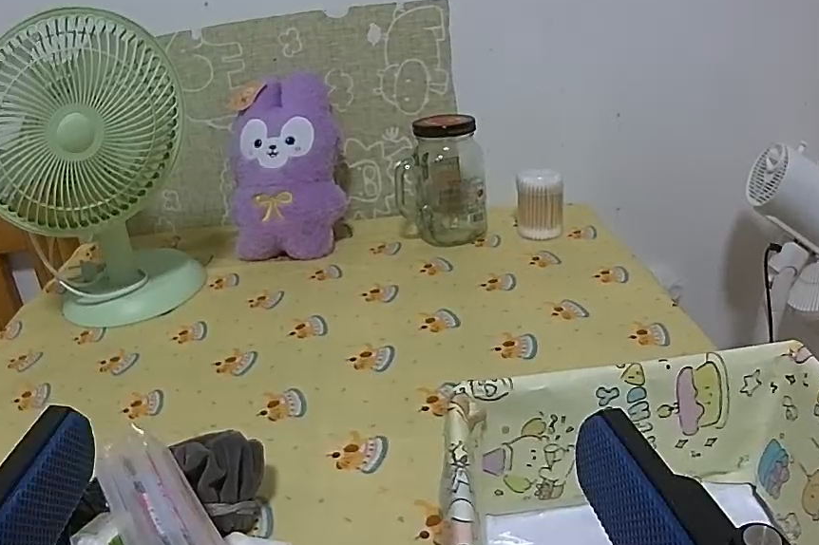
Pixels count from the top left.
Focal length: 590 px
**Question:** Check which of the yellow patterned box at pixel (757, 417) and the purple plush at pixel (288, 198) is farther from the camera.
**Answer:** The purple plush.

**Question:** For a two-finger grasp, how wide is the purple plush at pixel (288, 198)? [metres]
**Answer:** Roughly 0.122 metres.

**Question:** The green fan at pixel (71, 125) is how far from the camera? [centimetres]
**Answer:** Roughly 46.4 centimetres.

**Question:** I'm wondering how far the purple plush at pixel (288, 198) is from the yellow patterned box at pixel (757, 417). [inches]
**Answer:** Roughly 20.6 inches.

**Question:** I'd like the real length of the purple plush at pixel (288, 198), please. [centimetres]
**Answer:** Roughly 22.1 centimetres.

